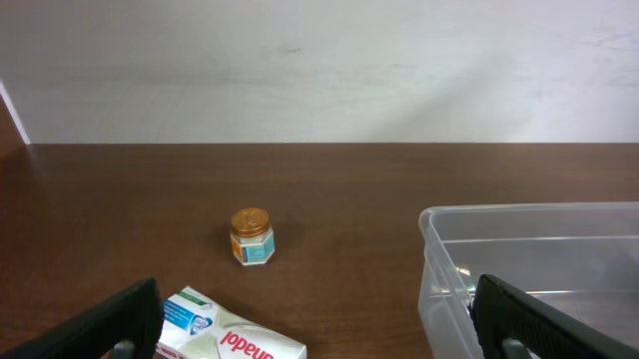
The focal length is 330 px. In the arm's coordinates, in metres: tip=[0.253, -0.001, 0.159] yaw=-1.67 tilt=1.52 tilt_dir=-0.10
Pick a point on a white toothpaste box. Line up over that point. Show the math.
White toothpaste box: at (207, 333)
Going straight down, the gripper lands: below the image
Error right in the image ≈ -0.082 m
Error up in the image ≈ 0.086 m
Image right, in the arm's axes = (cos(yaw), sin(yaw)) = (cos(-1.67), sin(-1.67)) = (-0.099, -0.995)
Image up, in the arm's axes = (-sin(yaw), cos(yaw)) = (0.995, -0.099)
Move = error right × image right + error up × image up = -0.082 × (-0.099, -0.995) + 0.086 × (0.995, -0.099) = (0.094, 0.073) m
Goal = tip + move = (0.253, -0.001) + (0.094, 0.073) = (0.347, 0.072) m
Length of the move = √(0.094² + 0.073²) = 0.119 m
Lined up to begin with (within 0.02 m)? 0.119 ≥ 0.02, so no
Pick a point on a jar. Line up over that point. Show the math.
Jar: at (252, 230)
Going straight down, the gripper lands: below the image
Error right in the image ≈ -0.067 m
Error up in the image ≈ 0.191 m
Image right, in the arm's axes = (cos(yaw), sin(yaw)) = (cos(-1.67), sin(-1.67)) = (-0.099, -0.995)
Image up, in the arm's axes = (-sin(yaw), cos(yaw)) = (0.995, -0.099)
Move = error right × image right + error up × image up = -0.067 × (-0.099, -0.995) + 0.191 × (0.995, -0.099) = (0.197, 0.048) m
Goal = tip + move = (0.253, -0.001) + (0.197, 0.048) = (0.450, 0.047) m
Length of the move = √(0.197² + 0.048²) = 0.203 m
Lined up to begin with (within 0.02 m)? 0.203 ≥ 0.02, so no
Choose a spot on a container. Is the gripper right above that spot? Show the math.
Container: at (560, 248)
Going straight down, the gripper lands: below the image
Error right in the image ≈ 0.218 m
Error up in the image ≈ 0.156 m
Image right, in the arm's axes = (cos(yaw), sin(yaw)) = (cos(-1.67), sin(-1.67)) = (-0.099, -0.995)
Image up, in the arm's axes = (-sin(yaw), cos(yaw)) = (0.995, -0.099)
Move = error right × image right + error up × image up = 0.218 × (-0.099, -0.995) + 0.156 × (0.995, -0.099) = (0.134, -0.232) m
Goal = tip + move = (0.253, -0.001) + (0.134, -0.232) = (0.387, -0.233) m
Length of the move = √(0.134² + (-0.232)²) = 0.268 m
Lined up (within 0.02 m)? 0.268 ≥ 0.02, so no
